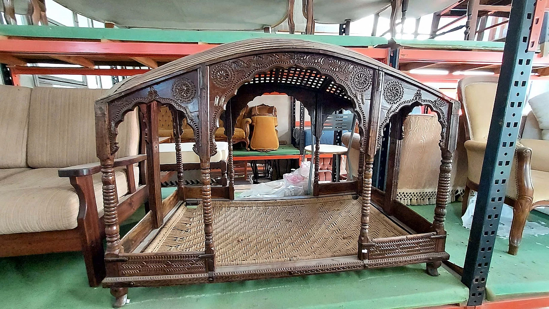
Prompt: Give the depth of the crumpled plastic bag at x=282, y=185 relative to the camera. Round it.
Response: 199 cm

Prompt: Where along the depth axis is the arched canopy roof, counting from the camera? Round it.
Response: 87 cm

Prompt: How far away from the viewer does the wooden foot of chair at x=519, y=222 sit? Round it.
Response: 117 cm

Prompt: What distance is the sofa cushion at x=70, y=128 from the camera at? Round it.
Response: 140 cm

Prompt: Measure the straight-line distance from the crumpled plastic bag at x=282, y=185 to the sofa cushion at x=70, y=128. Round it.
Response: 129 cm

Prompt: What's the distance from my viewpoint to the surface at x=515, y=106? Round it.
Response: 90 cm

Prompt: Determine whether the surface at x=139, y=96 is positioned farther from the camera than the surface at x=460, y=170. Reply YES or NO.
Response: NO

